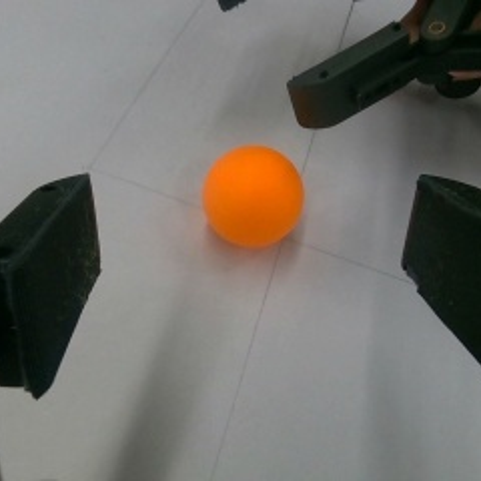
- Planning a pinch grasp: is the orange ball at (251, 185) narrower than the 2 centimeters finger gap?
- nope
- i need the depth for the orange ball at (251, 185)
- 158 millimeters
